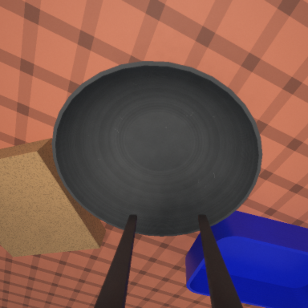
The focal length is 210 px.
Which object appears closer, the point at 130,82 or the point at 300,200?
the point at 130,82

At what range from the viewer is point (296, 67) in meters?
0.187

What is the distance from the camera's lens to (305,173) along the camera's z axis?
0.809 feet

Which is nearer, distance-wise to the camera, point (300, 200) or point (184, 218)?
point (184, 218)

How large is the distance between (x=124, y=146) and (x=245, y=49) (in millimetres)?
158

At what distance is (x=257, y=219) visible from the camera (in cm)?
28.6

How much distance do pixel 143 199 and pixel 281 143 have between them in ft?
0.577

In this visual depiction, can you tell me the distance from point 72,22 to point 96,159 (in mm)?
134

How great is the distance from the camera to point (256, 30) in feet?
0.575

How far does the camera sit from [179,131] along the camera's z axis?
0.228 metres

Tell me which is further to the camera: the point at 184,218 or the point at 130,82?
the point at 184,218

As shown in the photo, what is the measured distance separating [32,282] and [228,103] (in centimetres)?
53.7

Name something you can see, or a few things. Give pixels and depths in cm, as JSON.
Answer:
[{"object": "box", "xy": [25, 201], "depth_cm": 27.0}, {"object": "bowl", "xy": [156, 147], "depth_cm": 24.3}, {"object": "tray", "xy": [279, 267], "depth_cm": 34.8}]

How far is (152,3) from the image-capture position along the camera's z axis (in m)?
0.173

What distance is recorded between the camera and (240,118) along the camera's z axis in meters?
0.175

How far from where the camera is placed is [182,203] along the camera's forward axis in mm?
256

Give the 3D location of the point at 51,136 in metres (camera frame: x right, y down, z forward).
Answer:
(-0.124, -0.021, 0.253)

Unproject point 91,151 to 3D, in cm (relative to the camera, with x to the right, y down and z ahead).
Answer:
(-7.0, -0.3, 23.1)
